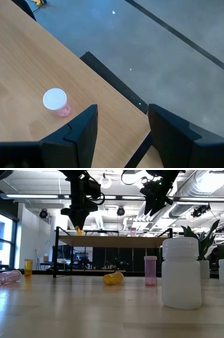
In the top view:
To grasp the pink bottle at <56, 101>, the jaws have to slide left.
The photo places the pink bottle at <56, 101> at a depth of 17 cm.
